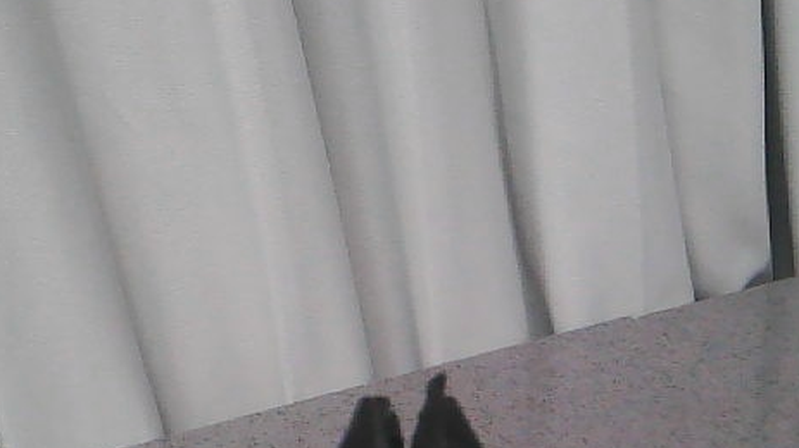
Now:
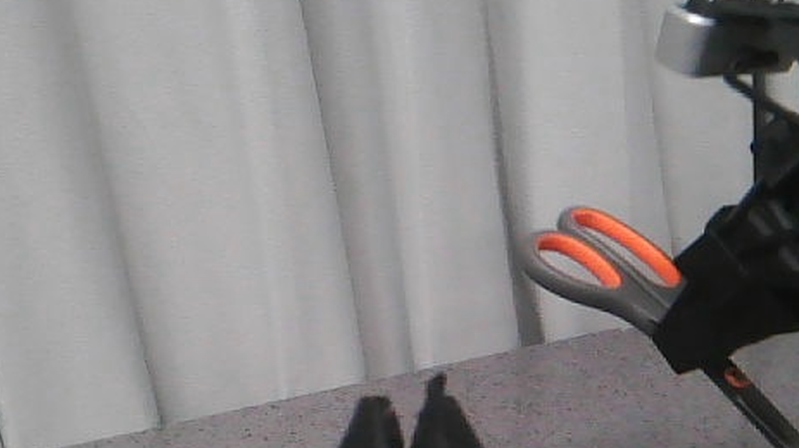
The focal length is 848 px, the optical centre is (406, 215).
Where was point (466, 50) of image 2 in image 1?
[465, 38]
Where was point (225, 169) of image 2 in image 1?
[219, 172]
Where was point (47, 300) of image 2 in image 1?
[41, 315]
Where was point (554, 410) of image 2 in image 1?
[568, 408]
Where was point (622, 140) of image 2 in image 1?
[629, 125]
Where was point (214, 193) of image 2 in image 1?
[210, 197]
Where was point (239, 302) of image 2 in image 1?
[239, 307]
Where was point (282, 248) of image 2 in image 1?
[282, 252]
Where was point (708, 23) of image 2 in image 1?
moved
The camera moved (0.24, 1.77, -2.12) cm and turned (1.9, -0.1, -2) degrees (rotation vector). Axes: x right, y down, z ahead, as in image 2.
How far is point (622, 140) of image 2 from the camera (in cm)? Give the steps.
Match in image 1: (629, 125)
Lens distortion: small
Without the rotation = (629, 125) rotated by (-1.9, 0.1, 2) degrees = (632, 161)
Parallax in y = 161 − 140 = 21 px
Pixels from centre = 161 − 215 = -54 px
Depth = (focal length × move down − pixels from centre × move ahead) ÷ parallax = (848 × 1.77 − (-54) × (-2.12)) ÷ 21 = (1500.96 − 114.48) ÷ 21 = 1386.48 ÷ 21 = 66.0 cm
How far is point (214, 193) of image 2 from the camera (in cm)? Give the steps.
Match in image 1: (210, 197)
Lens distortion: small
Without the rotation = (210, 197) rotated by (-1.9, 0.1, 2) degrees = (212, 218)
Parallax in y = 218 − 193 = 25 px
Pixels from centre = 218 − 215 = 3 px
Depth = (focal length × move down − pixels from centre × move ahead) ÷ parallax = (848 × 1.77 − 3 × (-2.12)) ÷ 25 = (1500.96 − (-6.36)) ÷ 25 = 1507.32 ÷ 25 = 60.3 cm
